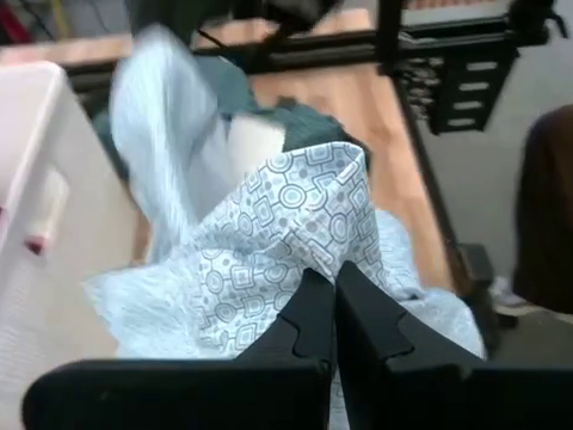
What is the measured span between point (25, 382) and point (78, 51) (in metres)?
0.68

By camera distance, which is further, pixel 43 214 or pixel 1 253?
pixel 43 214

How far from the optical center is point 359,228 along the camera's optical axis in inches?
4.71

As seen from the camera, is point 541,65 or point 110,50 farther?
point 541,65

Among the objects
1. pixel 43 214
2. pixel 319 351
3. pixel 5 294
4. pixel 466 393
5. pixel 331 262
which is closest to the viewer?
pixel 466 393

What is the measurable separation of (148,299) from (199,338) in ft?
0.10

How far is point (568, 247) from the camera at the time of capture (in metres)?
0.77

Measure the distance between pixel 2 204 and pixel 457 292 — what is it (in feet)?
1.77

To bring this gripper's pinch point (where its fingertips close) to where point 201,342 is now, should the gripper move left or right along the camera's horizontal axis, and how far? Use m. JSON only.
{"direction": "left", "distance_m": 0.042}

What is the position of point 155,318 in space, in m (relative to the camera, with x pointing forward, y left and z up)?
(0.147, 0.049, -0.039)

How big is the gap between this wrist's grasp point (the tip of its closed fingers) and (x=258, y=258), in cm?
2.6

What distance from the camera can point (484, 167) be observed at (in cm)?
141.8

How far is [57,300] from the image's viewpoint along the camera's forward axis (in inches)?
12.52

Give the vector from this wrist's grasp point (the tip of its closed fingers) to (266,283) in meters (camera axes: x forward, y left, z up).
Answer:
(0.009, 0.019, -0.001)

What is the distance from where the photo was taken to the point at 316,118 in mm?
484

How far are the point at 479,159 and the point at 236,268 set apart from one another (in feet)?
5.03

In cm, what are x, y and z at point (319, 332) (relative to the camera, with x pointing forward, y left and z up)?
(6.7, -0.6, -2.0)

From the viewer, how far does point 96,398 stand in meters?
0.03

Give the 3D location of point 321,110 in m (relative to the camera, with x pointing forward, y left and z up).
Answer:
(0.614, -0.056, 0.166)

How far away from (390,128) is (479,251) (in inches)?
9.98

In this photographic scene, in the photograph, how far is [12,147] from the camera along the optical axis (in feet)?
1.40

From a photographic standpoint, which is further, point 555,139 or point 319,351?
point 555,139

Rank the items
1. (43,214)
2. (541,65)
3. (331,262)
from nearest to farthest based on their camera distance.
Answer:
(331,262)
(43,214)
(541,65)

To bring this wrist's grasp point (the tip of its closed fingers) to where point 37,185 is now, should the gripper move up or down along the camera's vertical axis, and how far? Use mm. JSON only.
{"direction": "up", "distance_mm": 43}

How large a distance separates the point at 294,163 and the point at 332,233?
0.03 m

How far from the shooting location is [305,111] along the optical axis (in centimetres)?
50.2

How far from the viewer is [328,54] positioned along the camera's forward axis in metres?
0.67
